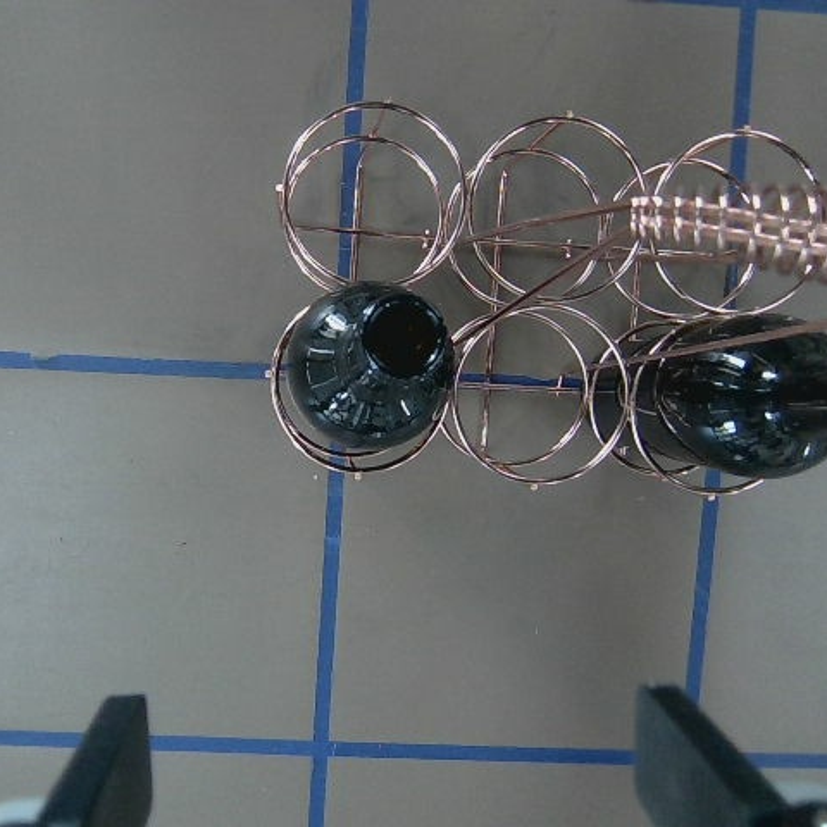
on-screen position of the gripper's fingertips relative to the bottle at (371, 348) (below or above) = below
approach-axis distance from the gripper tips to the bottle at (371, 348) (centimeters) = 8.3
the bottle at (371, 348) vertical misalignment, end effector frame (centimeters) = up: 7.1
